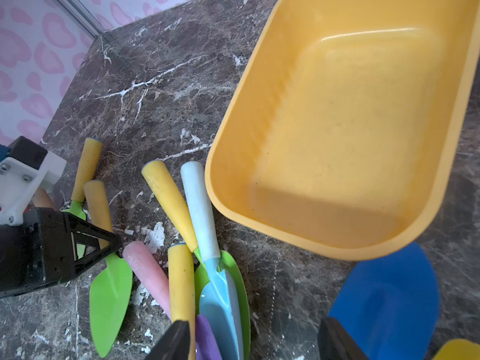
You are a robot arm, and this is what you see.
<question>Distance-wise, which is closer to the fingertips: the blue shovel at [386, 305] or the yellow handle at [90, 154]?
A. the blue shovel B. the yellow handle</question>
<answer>A</answer>
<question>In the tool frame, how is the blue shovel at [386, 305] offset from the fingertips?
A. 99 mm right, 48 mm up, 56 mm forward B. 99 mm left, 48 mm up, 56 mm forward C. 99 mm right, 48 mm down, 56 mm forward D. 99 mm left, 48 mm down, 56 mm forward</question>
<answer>C</answer>
